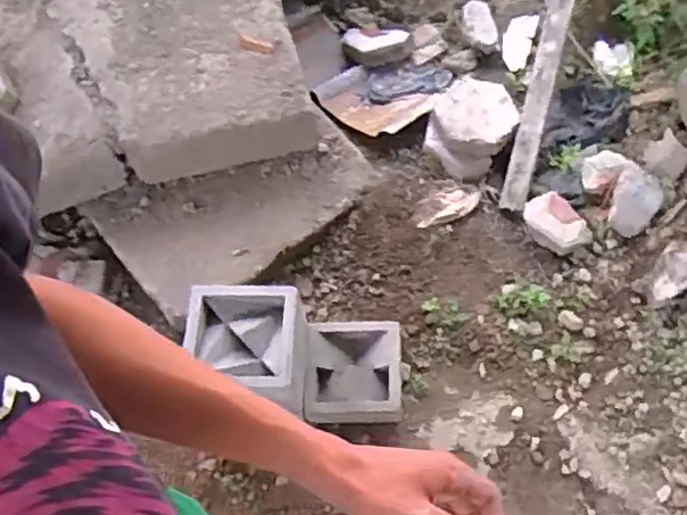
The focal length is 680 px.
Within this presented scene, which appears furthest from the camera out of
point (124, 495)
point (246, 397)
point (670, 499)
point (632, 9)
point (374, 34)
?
point (374, 34)

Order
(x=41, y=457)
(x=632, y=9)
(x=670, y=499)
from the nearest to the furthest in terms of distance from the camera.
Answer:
1. (x=41, y=457)
2. (x=670, y=499)
3. (x=632, y=9)

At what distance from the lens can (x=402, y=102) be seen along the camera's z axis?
1.79 m

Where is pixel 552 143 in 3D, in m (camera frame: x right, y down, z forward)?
(0.541, -0.295, 1.721)

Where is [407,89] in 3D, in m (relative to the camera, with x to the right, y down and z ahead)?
(0.175, -0.451, 1.822)

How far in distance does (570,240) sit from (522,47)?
587 mm

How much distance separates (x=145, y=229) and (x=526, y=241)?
884 millimetres

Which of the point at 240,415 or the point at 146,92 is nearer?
the point at 240,415

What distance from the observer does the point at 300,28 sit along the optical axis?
74.95 inches

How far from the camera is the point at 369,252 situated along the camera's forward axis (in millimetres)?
1615

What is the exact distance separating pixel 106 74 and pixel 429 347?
3.061 ft

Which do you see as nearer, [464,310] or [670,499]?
[670,499]

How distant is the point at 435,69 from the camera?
1.83 metres

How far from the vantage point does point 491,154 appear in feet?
5.38

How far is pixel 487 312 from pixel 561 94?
609mm

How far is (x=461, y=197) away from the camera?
164.4 cm

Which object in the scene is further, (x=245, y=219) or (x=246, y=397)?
(x=245, y=219)

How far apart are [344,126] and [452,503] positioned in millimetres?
1325

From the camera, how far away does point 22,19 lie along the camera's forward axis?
1.59m

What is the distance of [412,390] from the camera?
1510mm

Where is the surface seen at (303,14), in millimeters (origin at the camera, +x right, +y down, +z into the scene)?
(-107, -670, 1905)

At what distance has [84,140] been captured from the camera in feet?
4.99

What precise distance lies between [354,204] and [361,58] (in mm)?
492
